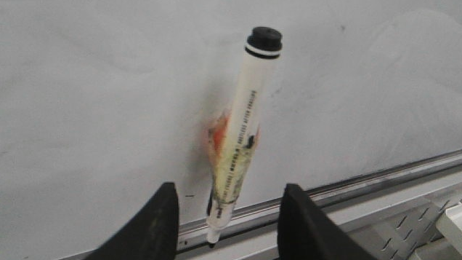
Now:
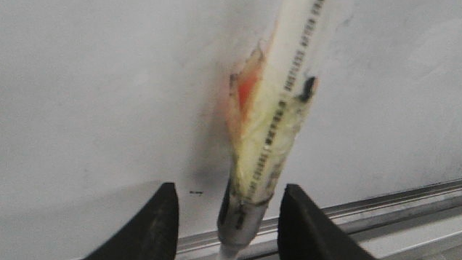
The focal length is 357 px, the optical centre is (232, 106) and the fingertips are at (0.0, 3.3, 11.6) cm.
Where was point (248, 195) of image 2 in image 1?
[223, 198]
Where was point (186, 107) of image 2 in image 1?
[183, 148]
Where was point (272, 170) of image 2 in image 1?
[235, 183]
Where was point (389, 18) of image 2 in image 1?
[305, 85]
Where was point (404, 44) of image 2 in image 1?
[317, 97]
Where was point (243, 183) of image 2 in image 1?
[219, 192]
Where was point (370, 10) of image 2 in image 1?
[292, 83]
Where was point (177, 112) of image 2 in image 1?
[178, 151]
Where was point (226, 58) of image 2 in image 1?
[206, 120]
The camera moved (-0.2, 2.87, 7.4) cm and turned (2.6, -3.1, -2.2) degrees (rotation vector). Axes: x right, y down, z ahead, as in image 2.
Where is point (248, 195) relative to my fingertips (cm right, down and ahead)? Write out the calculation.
Match in image 1: (223, 198)
Lens distortion: small
Without the rotation = (223, 198) rotated by (-2.6, 3.1, 2.2) degrees = (238, 215)
Parallax in y = 215 - 195 = 20 px
Pixels from centre = 215 - 106 = 109 px
Depth = (focal length * move down - pixels from centre * move ahead) / parallax = (357 * 2.87 - 109 * 7.4) / 20 = (1024.59 - 806.6) / 20 = 217.99 / 20 = 10.9 cm
Right of the camera = (x - centre x) * depth / focal length = (248 - 232) * 10.9 / 357 = 0.5 cm
Down from the camera = (y - centre y) * depth / focal length = (195 - 106) * 10.9 / 357 = 2.7 cm
From the fingertips = (right, down, depth) - fingertips = (0.5, 2.7, 10.9) - (0.0, 3.3, 11.6) = (0.5, -0.6, -0.7) cm
Would the fingertips close on that exact spot? yes
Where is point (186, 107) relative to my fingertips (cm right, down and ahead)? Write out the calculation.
Match in image 1: (183, 148)
Lens distortion: small
Without the rotation = (183, 148) rotated by (-2.6, 3.1, 2.2) degrees = (200, 163)
Parallax in y = 163 - 107 = 56 px
Pixels from centre = 163 - 106 = 57 px
Depth = (focal length * move down - pixels from centre * move ahead) / parallax = (357 * 2.87 - 57 * 7.4) / 56 = (1024.59 - 421.8) / 56 = 602.79 / 56 = 10.8 cm
Right of the camera = (x - centre x) * depth / focal length = (186 - 232) * 10.8 / 357 = -1.4 cm
Down from the camera = (y - centre y) * depth / focal length = (107 - 106) * 10.8 / 357 = 0.0 cm
From the fingertips = (right, down, depth) - fingertips = (-1.4, 0.0, 10.8) - (0.0, 3.3, 11.6) = (-1.4, -3.3, -0.8) cm
Would the fingertips close on that exact spot? no
